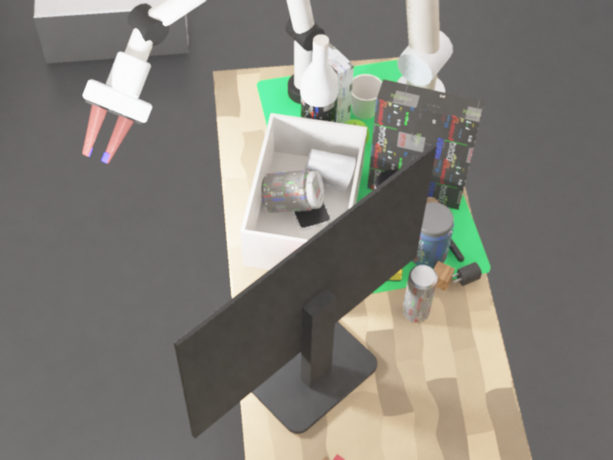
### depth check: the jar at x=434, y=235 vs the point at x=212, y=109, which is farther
Between the jar at x=434, y=235 and the point at x=212, y=109, the object deeper in the scene is the point at x=212, y=109.

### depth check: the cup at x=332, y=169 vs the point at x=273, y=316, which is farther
Between the cup at x=332, y=169 and the point at x=273, y=316, the object deeper in the scene is the cup at x=332, y=169.

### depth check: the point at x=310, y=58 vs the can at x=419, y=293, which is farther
Between the point at x=310, y=58 and the can at x=419, y=293, the object deeper in the scene is the point at x=310, y=58.

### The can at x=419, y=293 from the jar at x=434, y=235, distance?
The estimated distance from the jar at x=434, y=235 to the can at x=419, y=293 is 0.4 feet.

